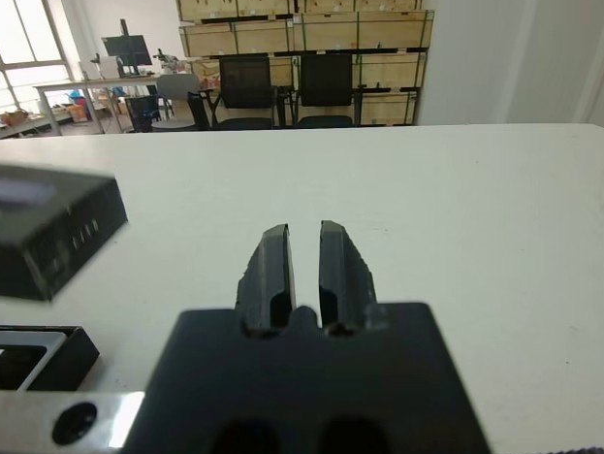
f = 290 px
From the viewpoint of this photo, the box located at column 35, row 353 is 122 millimeters away.
By my estimate, the spot at column 234, row 115 is 2526 millimeters from the camera.
The estimated depth of the spot at column 25, row 328 from the camera is 133 millimeters.
The distance between the lens and the spot at column 586, row 380 is 116 millimeters.
Given the spot at column 318, row 228 and the spot at column 427, row 98, the farther one from the lens is the spot at column 427, row 98.
